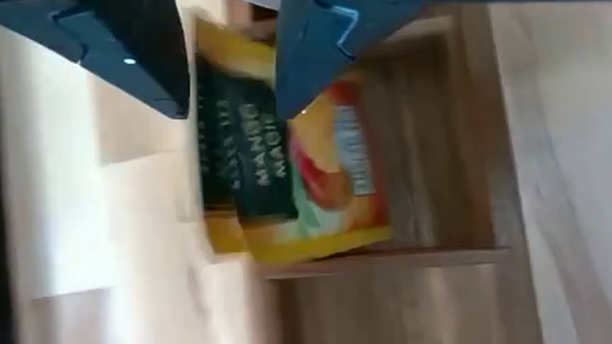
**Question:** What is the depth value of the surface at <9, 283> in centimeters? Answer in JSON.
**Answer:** {"result_cm": 20.1}

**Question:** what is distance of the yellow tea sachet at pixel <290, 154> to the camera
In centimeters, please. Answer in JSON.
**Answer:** {"result_cm": 12.9}

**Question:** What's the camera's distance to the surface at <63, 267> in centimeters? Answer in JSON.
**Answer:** {"result_cm": 19.9}

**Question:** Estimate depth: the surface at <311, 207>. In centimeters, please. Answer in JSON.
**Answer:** {"result_cm": 13.2}

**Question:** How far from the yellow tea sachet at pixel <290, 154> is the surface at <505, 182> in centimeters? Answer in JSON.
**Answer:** {"result_cm": 8.9}

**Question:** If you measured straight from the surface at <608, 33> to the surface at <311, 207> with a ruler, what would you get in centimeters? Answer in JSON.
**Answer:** {"result_cm": 13.1}

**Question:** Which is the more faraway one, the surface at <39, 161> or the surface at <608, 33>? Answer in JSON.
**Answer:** {"result": "surface at <39, 161>"}

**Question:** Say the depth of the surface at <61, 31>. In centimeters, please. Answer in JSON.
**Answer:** {"result_cm": 6.3}

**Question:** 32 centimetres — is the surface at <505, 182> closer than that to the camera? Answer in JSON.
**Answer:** {"result": true}

